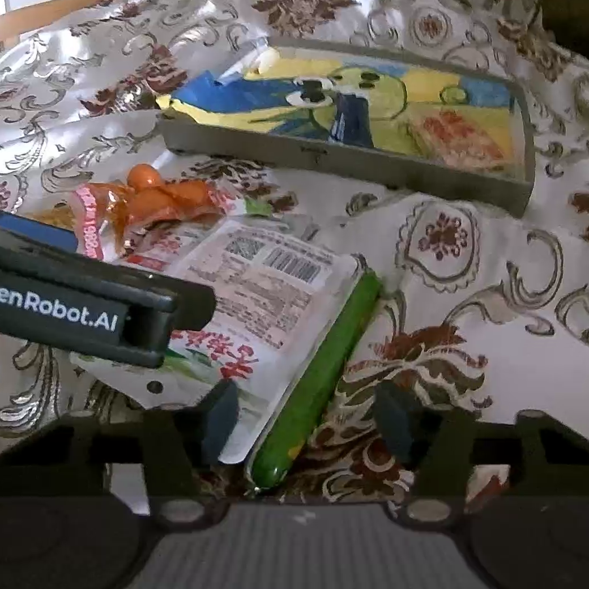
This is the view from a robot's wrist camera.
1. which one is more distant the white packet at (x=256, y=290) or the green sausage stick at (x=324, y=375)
The white packet is farther.
